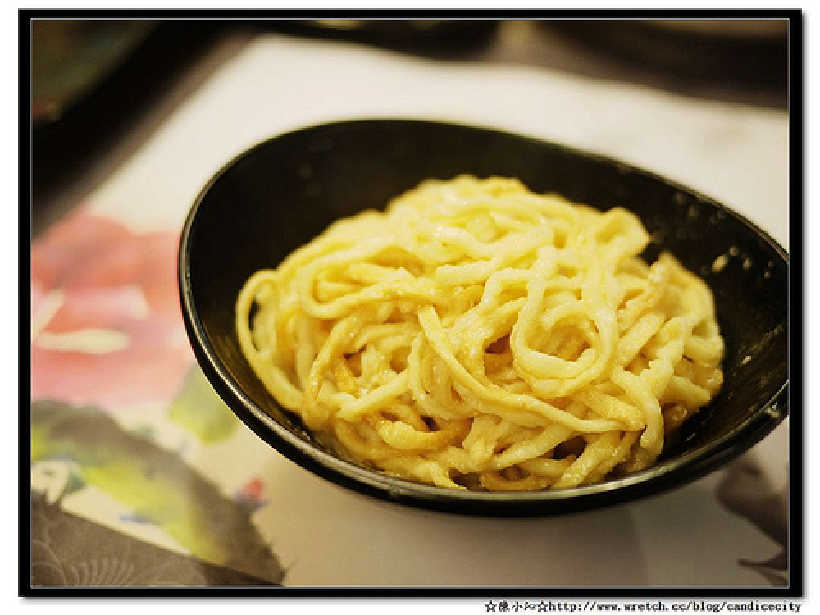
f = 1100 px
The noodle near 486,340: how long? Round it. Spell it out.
Twelve centimetres.

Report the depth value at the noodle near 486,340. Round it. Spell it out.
Twenty-five centimetres.

